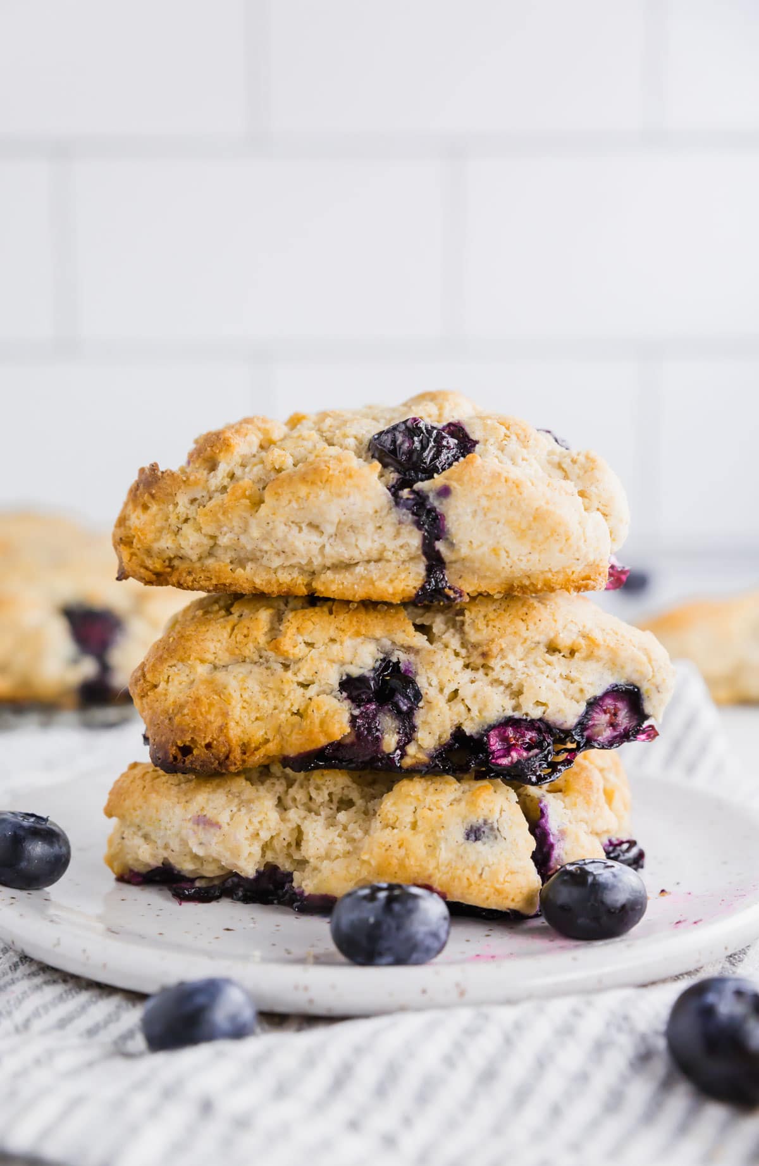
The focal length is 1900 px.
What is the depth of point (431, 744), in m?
0.29
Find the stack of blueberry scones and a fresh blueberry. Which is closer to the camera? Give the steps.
Stack of blueberry scones: at (381, 662), depth ~ 29.6 cm
Fresh blueberry: at (389, 925), depth ~ 26.2 cm
Compare the depths: 26.2 < 29.6
Closer to the camera: fresh blueberry
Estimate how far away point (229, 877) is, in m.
0.30
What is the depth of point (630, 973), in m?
0.27
